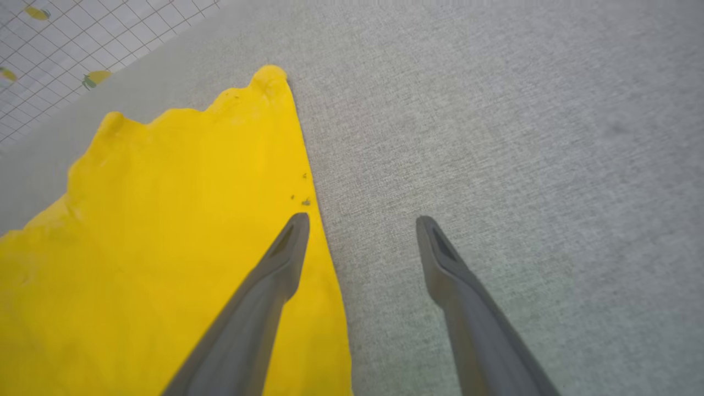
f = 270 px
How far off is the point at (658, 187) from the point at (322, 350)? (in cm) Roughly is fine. 15 centimeters
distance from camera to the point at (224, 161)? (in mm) 162 millimeters
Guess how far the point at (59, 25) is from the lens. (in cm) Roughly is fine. 64 centimeters
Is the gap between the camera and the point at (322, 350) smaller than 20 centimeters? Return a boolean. True
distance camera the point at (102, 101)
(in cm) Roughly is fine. 28 centimeters
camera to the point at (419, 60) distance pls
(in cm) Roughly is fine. 16 centimeters
